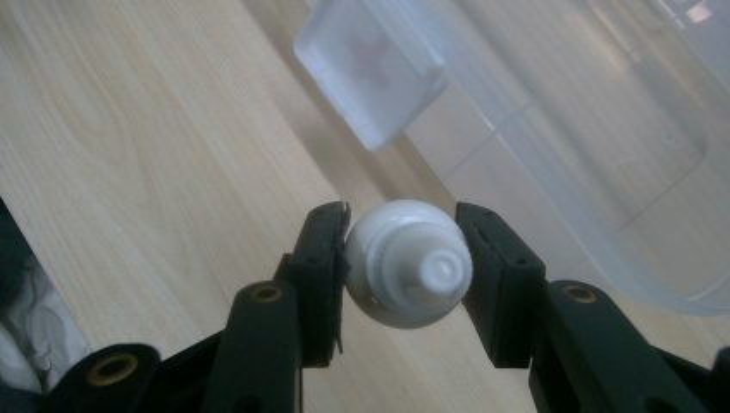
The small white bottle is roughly 2.6 centimeters across.
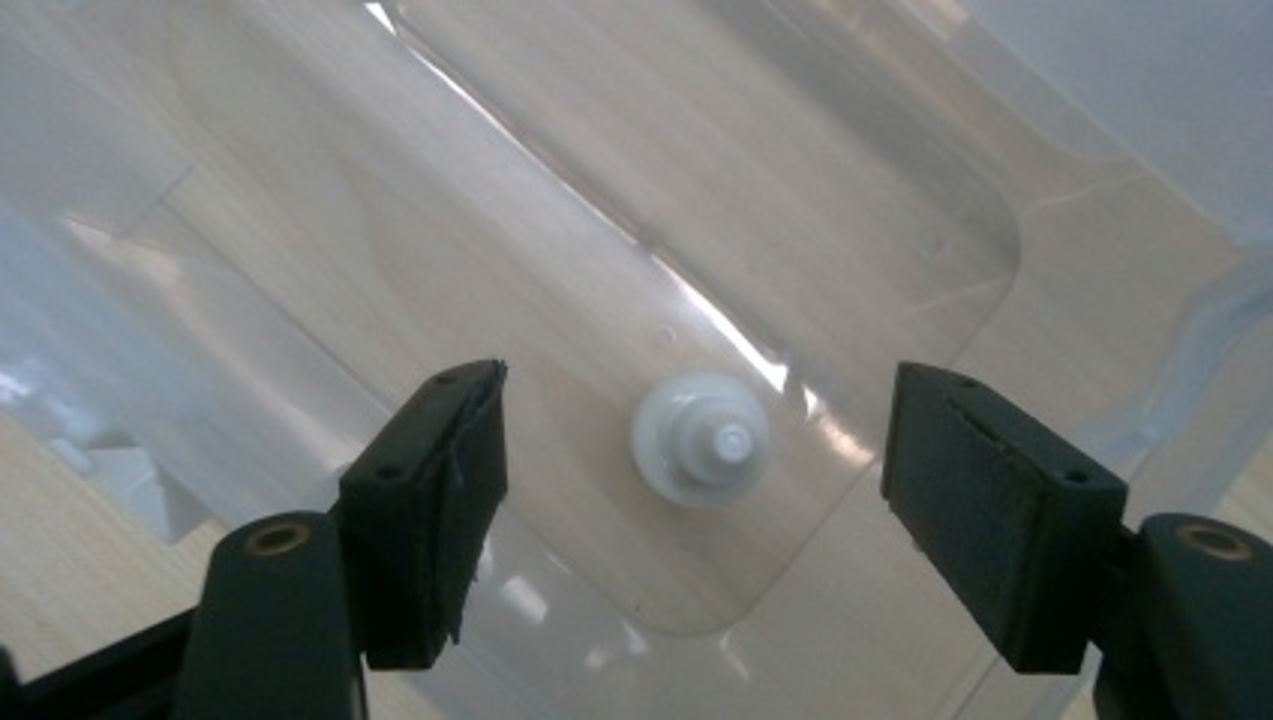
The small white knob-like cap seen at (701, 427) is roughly 4.1 centimeters across.
